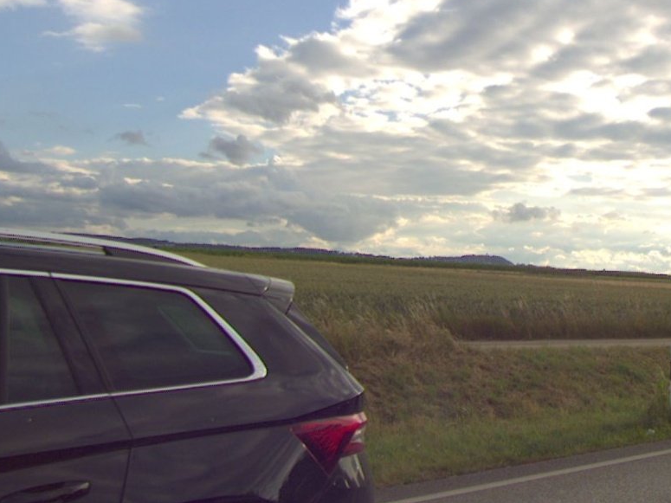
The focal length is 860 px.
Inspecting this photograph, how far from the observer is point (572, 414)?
1140 cm

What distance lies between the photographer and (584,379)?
1383 centimetres

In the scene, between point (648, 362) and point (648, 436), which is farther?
point (648, 362)

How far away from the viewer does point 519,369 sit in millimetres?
13610

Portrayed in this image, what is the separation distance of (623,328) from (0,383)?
2116 cm

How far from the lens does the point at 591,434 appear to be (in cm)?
891

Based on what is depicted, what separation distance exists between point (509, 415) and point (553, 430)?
8.17ft

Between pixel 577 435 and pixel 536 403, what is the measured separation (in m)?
2.78

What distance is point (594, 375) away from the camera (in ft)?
46.6

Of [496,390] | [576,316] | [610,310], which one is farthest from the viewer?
[610,310]

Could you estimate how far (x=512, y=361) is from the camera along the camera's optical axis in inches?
548

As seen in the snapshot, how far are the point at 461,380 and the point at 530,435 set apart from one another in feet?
13.7

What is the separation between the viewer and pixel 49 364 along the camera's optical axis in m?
2.47

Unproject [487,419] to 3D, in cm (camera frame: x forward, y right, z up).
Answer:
(1123, 203, -216)

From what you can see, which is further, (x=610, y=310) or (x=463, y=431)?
(x=610, y=310)

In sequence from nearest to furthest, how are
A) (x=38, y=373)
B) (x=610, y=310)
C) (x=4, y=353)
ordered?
(x=38, y=373), (x=4, y=353), (x=610, y=310)

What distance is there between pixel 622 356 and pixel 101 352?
14.4 meters

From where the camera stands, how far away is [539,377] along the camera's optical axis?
44.0ft

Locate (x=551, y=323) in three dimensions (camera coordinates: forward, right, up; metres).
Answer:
(20.39, 5.24, -1.69)

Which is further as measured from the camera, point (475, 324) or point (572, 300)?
point (572, 300)

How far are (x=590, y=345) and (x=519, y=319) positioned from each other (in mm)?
2082

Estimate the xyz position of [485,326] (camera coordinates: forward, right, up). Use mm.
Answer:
(19130, 3414, -1638)

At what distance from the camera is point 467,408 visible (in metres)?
11.1
